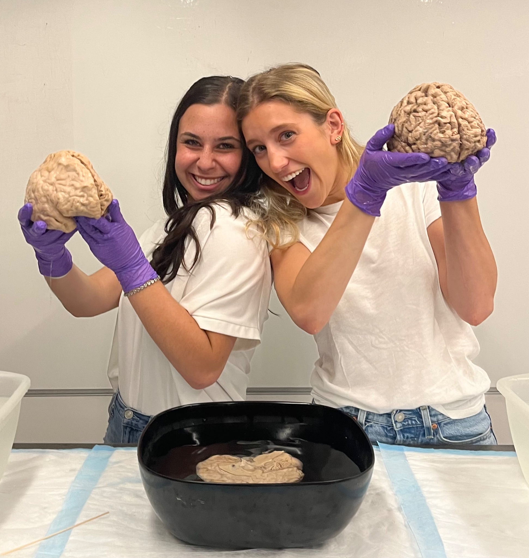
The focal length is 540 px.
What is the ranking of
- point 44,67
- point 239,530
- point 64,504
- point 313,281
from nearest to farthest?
1. point 239,530
2. point 64,504
3. point 313,281
4. point 44,67

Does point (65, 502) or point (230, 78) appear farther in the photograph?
point (230, 78)

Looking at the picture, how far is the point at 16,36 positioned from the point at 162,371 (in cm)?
147

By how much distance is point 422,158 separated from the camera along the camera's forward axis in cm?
104

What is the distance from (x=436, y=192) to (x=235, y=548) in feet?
3.36

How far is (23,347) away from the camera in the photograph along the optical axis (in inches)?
86.9

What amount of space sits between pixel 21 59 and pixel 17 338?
109cm

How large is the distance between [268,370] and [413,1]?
1.54 metres

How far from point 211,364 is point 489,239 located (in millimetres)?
1360

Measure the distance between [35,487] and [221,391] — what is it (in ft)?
1.92

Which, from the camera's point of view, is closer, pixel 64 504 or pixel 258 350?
pixel 64 504

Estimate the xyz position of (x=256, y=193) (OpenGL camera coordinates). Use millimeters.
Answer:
(-23, 247, -1569)

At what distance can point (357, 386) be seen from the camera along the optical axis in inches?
54.3

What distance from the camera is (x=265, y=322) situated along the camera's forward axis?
2.21m

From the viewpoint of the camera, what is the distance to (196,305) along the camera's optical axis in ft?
4.41

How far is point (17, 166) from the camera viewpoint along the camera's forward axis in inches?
82.8

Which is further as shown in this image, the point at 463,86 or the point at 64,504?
the point at 463,86

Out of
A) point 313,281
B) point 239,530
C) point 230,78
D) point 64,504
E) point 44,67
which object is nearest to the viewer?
point 239,530

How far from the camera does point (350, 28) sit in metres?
2.06

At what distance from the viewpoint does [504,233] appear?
7.05 feet

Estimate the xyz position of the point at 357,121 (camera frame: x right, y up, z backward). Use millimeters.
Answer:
(363, 615, -2107)

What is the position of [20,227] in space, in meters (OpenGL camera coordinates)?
(-0.99, 0.21, -2.18)

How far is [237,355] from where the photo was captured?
154cm
